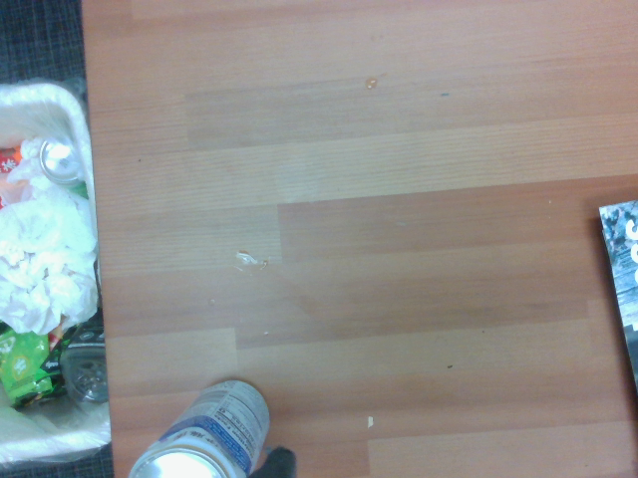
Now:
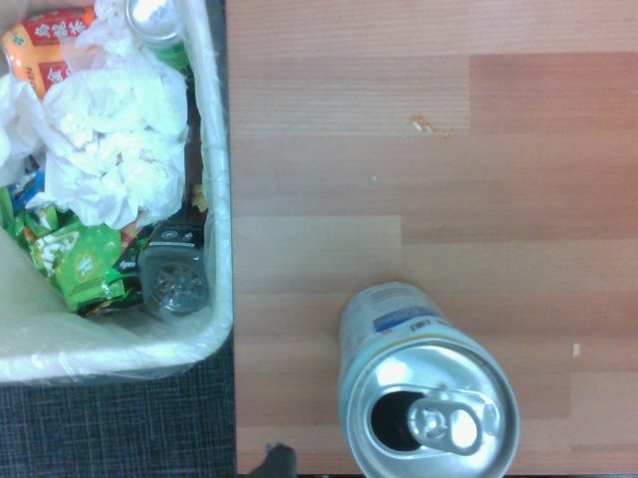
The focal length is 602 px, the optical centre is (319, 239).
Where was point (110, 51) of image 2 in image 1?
[34, 185]
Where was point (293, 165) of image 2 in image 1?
[150, 295]
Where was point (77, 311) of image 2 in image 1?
[15, 404]
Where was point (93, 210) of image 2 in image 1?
[21, 322]
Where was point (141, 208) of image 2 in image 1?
[63, 315]
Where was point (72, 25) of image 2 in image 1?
[4, 163]
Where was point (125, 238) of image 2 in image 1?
[53, 339]
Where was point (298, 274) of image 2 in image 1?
[158, 378]
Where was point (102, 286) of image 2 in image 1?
[33, 383]
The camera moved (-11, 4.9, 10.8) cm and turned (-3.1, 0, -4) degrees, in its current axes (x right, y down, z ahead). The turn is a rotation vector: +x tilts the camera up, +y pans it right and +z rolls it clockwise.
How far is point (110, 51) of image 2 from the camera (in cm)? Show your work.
Same point in image 1: (34, 185)
Lens distortion: small
Corrected for the turn = (34, 185) rotated by (3.1, 0, 4) degrees = (38, 132)
Shift in y = 132 − 51 = 81 px
Pixels from centre = 132 − 239 = -107 px
Depth = (focal length × move down − pixels from centre × move ahead) ÷ shift = (602 × 4.9 − (-107) × 10.8) ÷ 81 = (2949.8 − (-1155.6)) ÷ 81 = 4105.4 ÷ 81 = 50.7 cm
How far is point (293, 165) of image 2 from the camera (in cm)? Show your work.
Same point in image 1: (150, 295)
Lens distortion: small
Corrected for the turn = (150, 295) rotated by (3.1, 0, 4) degrees = (148, 250)
Shift in x = 148 − 293 = -145 px
Pixels from centre = 148 − 319 = -171 px
Depth = (focal length × move right − pixels from centre × move ahead) ÷ shift = (602 × (-11) − (-171) × 10.8) ÷ (-145) = (-6622 − (-1846.8)) ÷ (-145) = -4775.2 ÷ (-145) = 32.9 cm
